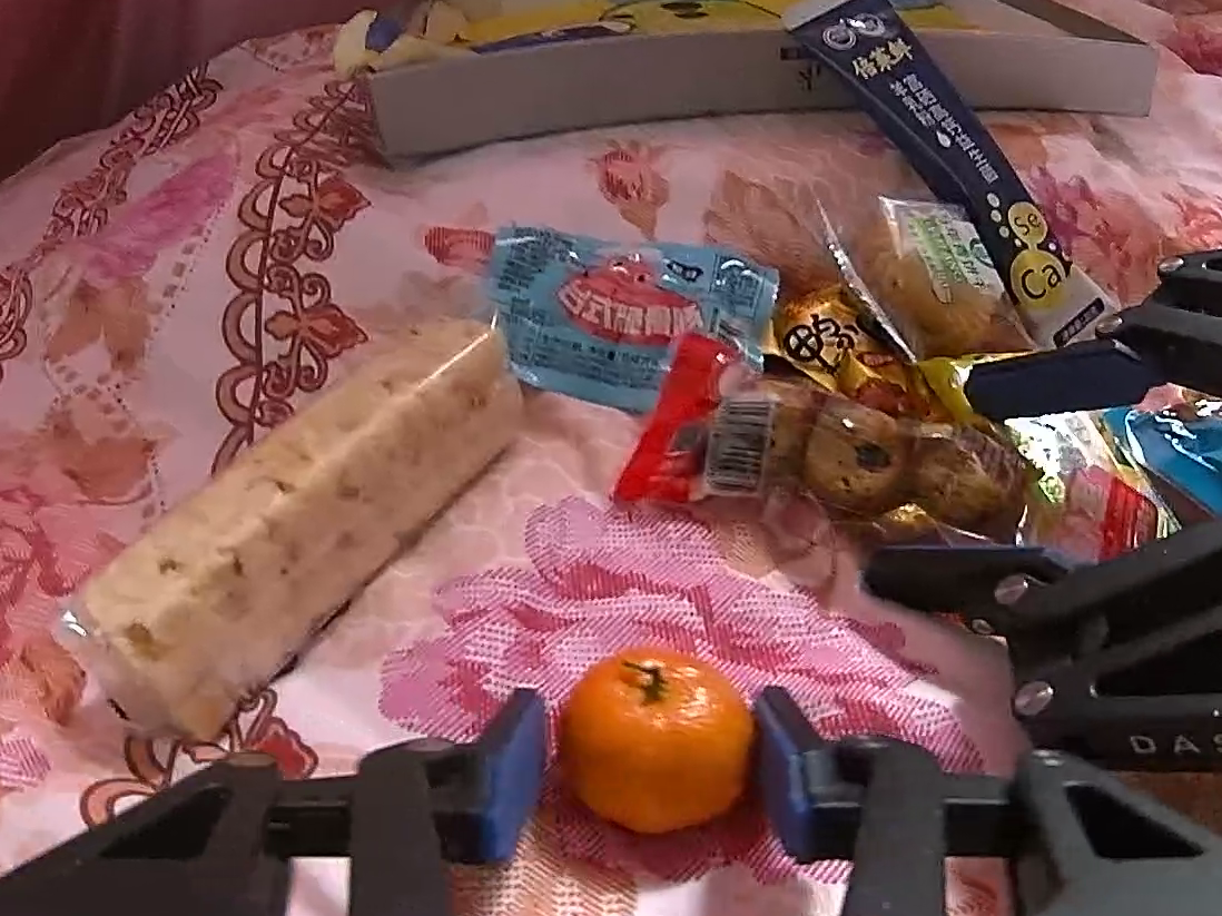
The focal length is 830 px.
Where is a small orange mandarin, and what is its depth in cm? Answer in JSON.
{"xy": [656, 740], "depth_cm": 13.5}
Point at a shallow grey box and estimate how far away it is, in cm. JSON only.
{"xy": [731, 72], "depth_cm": 27.7}
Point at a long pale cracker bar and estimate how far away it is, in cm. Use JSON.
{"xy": [308, 529], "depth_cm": 17.2}
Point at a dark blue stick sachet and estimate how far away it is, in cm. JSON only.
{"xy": [943, 128], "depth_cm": 25.9}
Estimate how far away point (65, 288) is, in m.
0.258
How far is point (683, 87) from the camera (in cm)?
27.9
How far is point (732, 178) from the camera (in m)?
0.266
